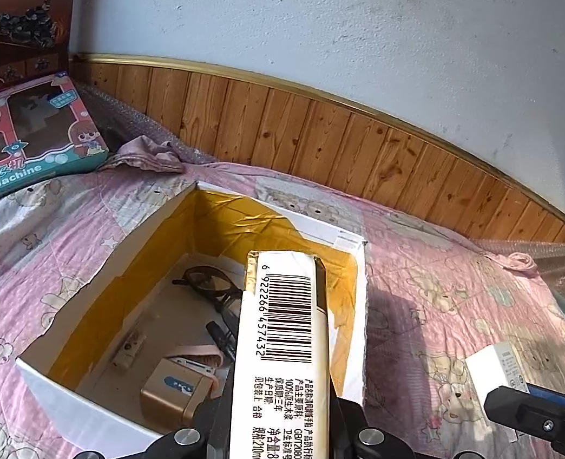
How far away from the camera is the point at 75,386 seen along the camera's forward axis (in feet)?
0.746

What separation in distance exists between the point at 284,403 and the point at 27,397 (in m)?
0.310

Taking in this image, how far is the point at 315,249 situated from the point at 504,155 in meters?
0.643

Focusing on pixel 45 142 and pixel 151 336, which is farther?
pixel 45 142

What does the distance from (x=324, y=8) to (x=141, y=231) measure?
1.973 ft

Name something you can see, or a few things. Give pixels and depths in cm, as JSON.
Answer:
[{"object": "long white tissue pack", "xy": [278, 353], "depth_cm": 7.9}, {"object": "small gold box", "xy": [176, 394], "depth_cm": 23.9}, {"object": "open white box", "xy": [89, 413], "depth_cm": 15.0}]

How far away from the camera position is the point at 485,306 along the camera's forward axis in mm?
589

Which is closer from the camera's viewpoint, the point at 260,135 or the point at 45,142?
the point at 45,142

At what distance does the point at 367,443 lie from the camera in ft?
0.226

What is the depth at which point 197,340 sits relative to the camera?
0.348 metres

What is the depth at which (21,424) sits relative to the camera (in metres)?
0.195

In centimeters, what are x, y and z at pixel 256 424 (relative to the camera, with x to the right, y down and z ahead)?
(-0.6, 4.5, 6.7)

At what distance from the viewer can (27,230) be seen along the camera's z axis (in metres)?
0.397

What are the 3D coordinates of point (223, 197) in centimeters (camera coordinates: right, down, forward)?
(-7.3, -4.1, 41.2)

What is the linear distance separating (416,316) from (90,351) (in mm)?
466

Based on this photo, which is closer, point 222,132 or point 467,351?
point 467,351

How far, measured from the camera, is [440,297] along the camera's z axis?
566 millimetres

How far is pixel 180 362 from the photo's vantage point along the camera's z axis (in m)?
0.302
